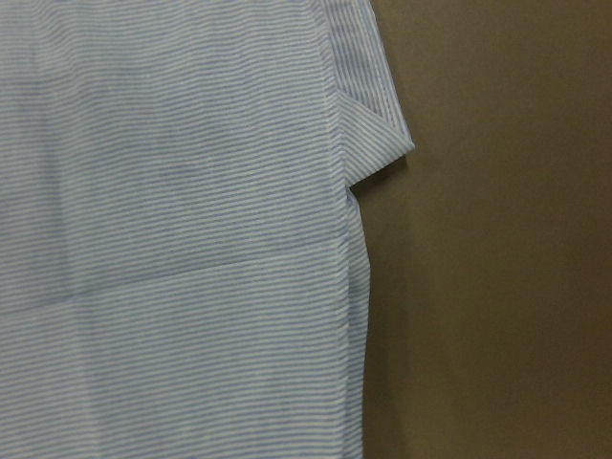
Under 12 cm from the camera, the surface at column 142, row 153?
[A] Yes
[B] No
[B] No
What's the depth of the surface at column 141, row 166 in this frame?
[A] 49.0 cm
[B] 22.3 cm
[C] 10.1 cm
[B] 22.3 cm
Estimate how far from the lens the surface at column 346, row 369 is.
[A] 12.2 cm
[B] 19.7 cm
[B] 19.7 cm
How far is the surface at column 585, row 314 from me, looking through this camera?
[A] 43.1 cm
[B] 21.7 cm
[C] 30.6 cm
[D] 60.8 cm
[B] 21.7 cm
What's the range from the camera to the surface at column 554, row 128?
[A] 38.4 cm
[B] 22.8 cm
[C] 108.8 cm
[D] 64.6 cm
[B] 22.8 cm
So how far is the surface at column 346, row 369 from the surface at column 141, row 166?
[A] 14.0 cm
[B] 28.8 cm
[A] 14.0 cm
